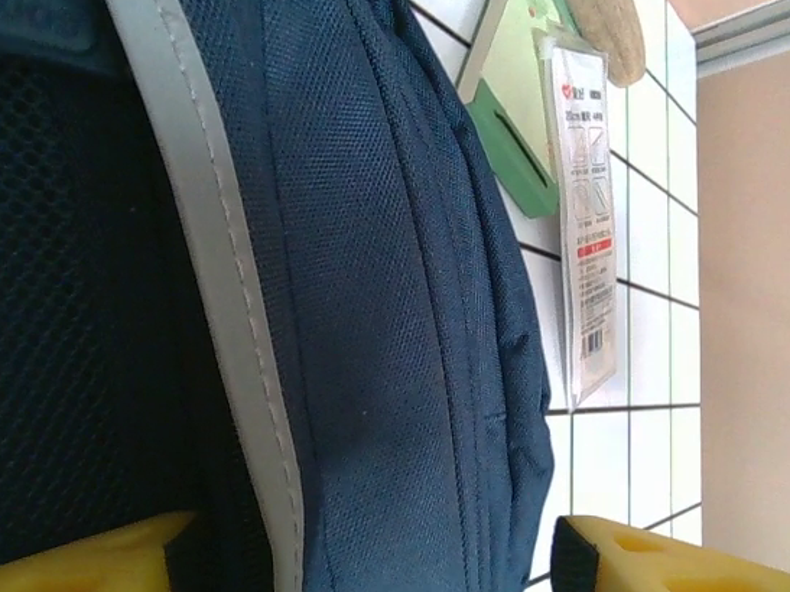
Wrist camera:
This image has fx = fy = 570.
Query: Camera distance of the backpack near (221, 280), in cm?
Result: 7.8
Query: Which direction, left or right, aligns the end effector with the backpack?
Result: left
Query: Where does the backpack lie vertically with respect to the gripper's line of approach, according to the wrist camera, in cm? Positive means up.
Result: 4.4
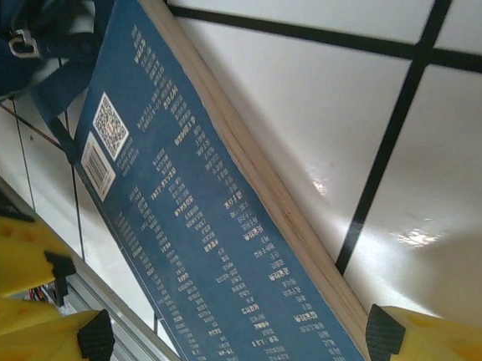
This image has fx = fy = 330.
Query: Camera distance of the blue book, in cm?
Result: 13.1
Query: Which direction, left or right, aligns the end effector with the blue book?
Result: right
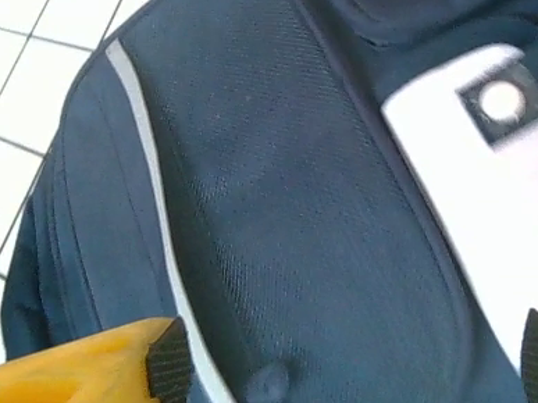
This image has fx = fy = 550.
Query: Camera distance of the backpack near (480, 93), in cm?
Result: 20.2
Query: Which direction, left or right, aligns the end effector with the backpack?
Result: right
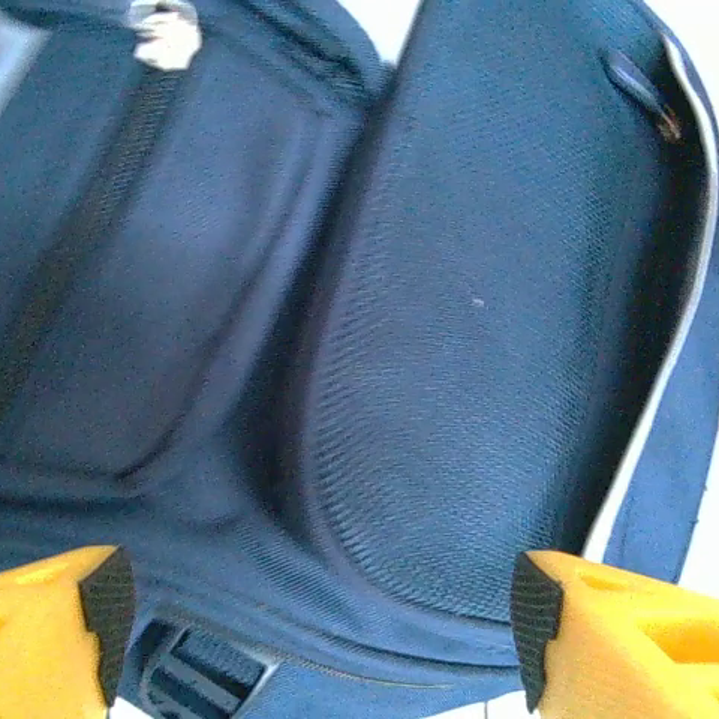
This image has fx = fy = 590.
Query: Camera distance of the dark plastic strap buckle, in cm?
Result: 16.7
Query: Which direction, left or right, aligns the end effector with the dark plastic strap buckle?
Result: left
